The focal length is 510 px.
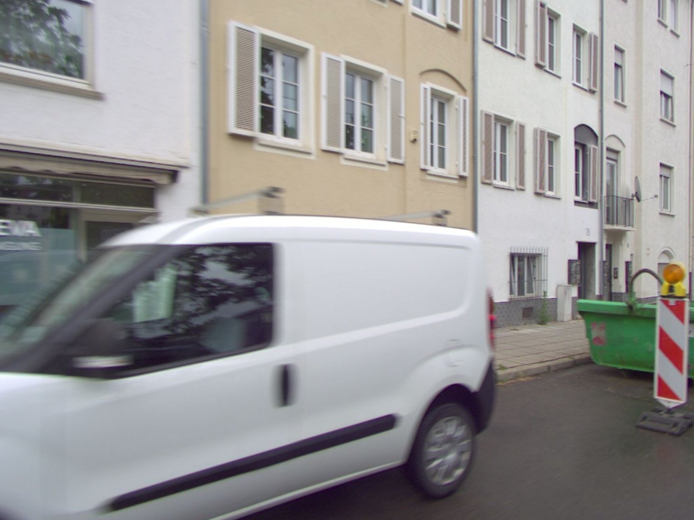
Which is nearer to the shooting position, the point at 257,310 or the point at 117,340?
the point at 257,310

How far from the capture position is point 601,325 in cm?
743

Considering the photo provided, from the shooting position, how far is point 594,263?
599 inches

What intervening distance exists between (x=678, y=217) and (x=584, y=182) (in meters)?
6.63

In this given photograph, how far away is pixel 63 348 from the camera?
3.50m

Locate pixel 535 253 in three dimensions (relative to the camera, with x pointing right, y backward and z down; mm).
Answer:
(5130, -13741, -167)

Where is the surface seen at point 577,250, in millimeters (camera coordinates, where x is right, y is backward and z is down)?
(6660, -14539, -248)

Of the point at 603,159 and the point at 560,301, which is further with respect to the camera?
the point at 603,159

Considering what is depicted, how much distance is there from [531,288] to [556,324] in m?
1.18

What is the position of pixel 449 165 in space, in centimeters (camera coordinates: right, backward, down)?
(231, -1150, -205)

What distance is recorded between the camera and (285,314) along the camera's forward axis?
2.64m

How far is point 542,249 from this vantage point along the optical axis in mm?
13548

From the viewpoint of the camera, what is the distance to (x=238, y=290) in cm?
253

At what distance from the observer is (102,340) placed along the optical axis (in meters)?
3.45

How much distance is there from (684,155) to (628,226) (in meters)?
6.41

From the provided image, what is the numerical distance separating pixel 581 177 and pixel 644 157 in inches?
147

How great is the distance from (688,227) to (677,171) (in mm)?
2330

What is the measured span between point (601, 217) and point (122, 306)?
52.3 feet

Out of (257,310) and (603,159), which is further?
(603,159)

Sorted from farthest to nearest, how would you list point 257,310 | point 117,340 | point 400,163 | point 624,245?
1. point 624,245
2. point 400,163
3. point 117,340
4. point 257,310

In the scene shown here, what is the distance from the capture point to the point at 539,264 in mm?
13677

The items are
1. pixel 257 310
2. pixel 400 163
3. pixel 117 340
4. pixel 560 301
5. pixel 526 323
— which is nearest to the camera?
pixel 257 310

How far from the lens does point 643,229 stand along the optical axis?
56.1 feet
